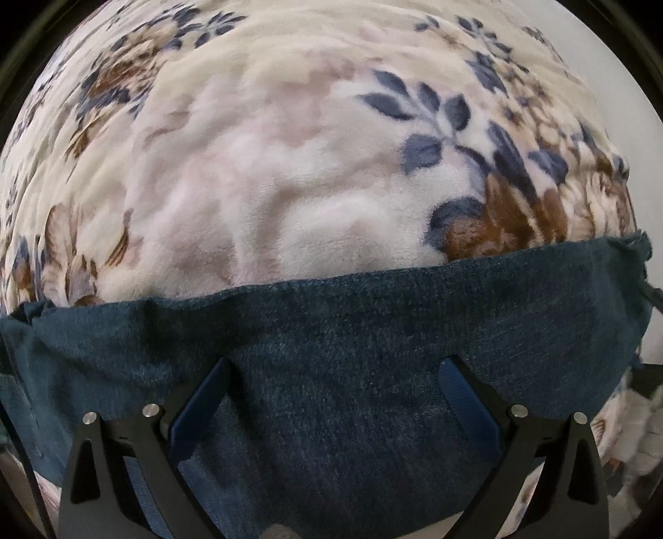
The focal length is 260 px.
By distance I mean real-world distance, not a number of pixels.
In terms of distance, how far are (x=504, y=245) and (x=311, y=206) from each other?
4.57 inches

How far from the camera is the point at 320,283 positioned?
0.366ft

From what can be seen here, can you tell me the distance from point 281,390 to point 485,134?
198 millimetres

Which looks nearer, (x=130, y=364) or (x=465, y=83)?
(x=130, y=364)

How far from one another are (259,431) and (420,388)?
8.3cm

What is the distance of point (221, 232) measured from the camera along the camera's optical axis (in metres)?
0.11

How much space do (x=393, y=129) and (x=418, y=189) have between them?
39mm

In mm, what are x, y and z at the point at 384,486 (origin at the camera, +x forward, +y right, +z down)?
(100, 27, 118)

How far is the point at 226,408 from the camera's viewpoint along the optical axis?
0.10 metres

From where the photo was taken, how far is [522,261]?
0.12 metres

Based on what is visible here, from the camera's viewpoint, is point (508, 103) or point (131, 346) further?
point (508, 103)

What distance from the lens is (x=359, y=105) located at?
12.1 centimetres

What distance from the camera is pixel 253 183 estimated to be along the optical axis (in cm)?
11.5

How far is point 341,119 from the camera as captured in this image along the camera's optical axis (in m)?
0.12

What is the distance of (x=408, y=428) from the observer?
0.345 feet

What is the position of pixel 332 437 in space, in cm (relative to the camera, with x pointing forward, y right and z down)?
(10.3, -0.1, 8.0)

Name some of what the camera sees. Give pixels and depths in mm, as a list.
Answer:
- floral fleece blanket (269, 166): 116 mm
